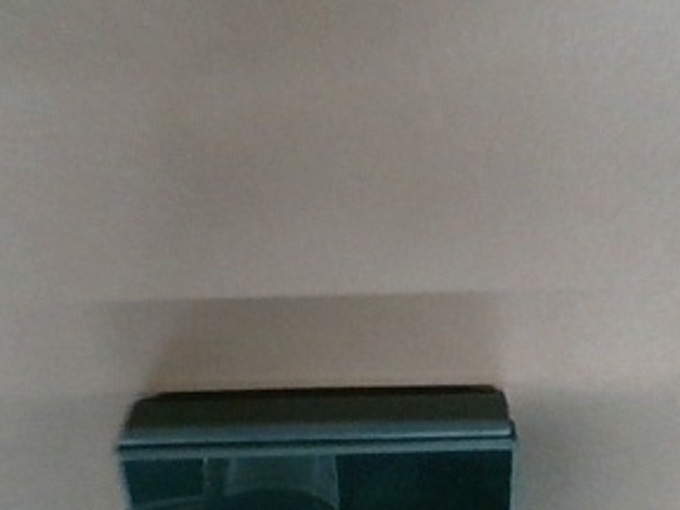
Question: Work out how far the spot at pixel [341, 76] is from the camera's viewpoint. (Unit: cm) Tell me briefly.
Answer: Relative to the camera, the spot at pixel [341, 76] sits at a depth of 15 cm.

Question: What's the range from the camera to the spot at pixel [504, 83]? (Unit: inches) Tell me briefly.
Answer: Measured from the camera, the spot at pixel [504, 83] is 6 in away.

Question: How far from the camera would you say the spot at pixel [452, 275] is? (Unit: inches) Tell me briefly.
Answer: The z-distance from the camera to the spot at pixel [452, 275] is 6 in.

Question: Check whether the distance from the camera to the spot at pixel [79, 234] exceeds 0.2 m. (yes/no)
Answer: No

